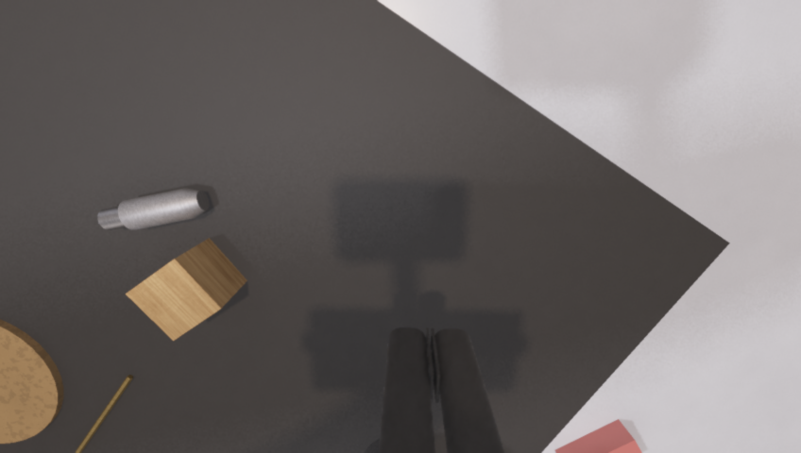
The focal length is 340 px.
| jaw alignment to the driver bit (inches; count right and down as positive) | -8, +4 |
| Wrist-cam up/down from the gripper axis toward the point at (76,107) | up |
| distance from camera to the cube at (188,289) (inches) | 6 |
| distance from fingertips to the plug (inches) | 6 |
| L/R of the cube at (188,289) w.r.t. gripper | left |
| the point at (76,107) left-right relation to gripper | left |
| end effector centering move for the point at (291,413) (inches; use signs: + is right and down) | -3, +4 |
